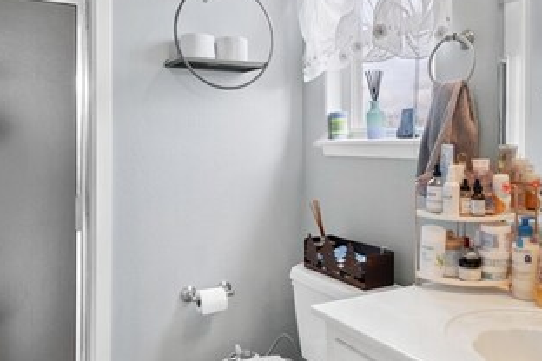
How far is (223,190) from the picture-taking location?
6.70ft

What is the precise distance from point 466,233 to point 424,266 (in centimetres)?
19

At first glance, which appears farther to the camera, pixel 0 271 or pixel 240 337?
pixel 240 337

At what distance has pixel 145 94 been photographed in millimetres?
1843

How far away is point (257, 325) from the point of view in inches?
84.7

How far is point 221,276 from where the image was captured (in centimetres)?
206

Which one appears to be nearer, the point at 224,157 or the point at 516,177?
the point at 516,177

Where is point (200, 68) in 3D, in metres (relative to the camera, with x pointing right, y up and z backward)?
(-0.28, 0.45, -1.92)

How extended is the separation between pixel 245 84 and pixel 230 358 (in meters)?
1.13

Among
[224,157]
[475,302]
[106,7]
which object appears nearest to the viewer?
[475,302]

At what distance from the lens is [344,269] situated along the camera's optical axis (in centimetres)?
174

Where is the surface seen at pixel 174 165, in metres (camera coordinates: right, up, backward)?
(-0.38, 0.06, -1.93)

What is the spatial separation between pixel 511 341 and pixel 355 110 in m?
1.12

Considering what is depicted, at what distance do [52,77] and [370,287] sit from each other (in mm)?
1365

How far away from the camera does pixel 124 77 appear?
1.79 meters

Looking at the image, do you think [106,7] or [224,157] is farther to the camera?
[224,157]

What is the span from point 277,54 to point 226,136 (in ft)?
1.42

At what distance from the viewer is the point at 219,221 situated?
2.04 m

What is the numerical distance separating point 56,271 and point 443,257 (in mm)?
1371

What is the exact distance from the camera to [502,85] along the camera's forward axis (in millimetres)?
1343

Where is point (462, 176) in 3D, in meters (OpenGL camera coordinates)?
(0.53, 0.02, -1.35)

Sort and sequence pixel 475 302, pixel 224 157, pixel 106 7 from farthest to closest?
pixel 224 157, pixel 106 7, pixel 475 302

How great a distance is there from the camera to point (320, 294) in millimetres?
1820
